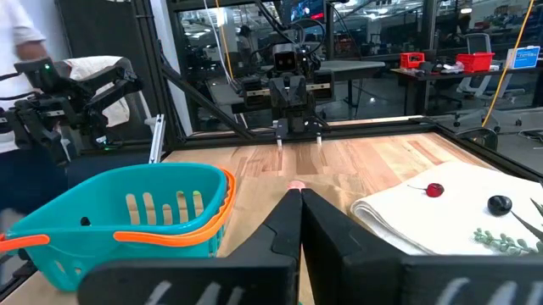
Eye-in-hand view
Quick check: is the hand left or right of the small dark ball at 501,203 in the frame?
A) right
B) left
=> B) left
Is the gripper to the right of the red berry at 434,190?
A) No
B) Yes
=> A) No
